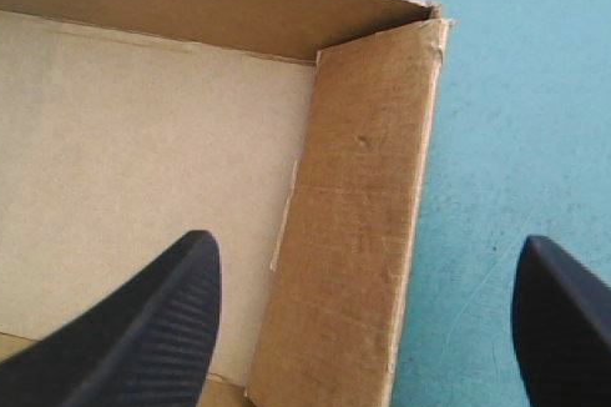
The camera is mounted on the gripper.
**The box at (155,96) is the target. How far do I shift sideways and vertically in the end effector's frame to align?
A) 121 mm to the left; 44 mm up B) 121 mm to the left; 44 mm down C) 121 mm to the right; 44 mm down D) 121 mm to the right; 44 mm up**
B

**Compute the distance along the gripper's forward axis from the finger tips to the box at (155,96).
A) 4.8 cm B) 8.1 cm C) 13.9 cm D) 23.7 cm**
D

